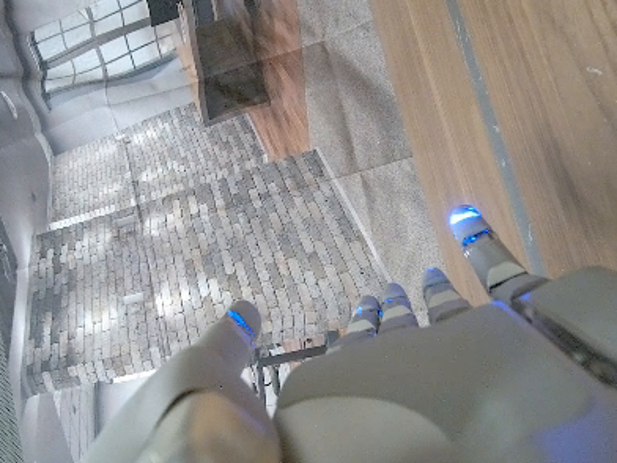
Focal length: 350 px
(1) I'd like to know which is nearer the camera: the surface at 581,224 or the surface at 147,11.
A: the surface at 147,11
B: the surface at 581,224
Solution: B: the surface at 581,224
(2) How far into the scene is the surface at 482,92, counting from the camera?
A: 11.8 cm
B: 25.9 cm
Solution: B: 25.9 cm
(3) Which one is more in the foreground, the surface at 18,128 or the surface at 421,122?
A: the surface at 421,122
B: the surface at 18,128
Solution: A: the surface at 421,122
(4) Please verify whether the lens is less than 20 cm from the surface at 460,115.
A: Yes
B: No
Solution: B: No
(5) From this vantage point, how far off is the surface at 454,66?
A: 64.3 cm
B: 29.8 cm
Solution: B: 29.8 cm
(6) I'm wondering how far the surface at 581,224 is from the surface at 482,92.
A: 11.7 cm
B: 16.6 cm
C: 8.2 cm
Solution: A: 11.7 cm
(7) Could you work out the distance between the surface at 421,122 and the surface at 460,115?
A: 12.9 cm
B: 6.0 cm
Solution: A: 12.9 cm
